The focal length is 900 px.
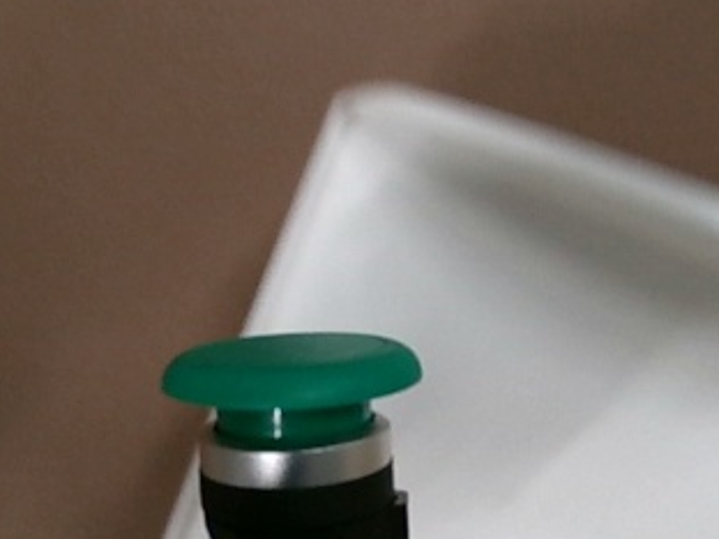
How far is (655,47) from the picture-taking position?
29.4 cm

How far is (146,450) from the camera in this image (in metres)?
0.291

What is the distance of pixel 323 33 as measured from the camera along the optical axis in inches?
11.07

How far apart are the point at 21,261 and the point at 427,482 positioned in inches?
5.80

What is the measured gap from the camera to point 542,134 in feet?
0.945

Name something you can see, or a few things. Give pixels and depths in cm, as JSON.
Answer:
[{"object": "button", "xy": [293, 424], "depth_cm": 13.0}]

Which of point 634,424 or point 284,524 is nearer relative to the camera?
point 284,524

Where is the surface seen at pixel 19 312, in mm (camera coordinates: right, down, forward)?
(-107, 14, 281)

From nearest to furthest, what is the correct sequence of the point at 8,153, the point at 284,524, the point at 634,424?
the point at 284,524, the point at 8,153, the point at 634,424

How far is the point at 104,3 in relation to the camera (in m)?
0.272

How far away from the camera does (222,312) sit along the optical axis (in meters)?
0.289

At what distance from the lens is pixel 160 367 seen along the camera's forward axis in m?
0.288

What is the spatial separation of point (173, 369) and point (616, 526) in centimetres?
21.0

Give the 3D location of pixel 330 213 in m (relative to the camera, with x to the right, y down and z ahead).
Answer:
(-0.009, -0.018, 0.284)

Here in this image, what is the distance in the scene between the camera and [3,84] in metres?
0.272

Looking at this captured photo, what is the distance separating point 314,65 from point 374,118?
0.081 feet

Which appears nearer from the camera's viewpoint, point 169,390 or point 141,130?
point 169,390

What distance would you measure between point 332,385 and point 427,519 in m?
0.177
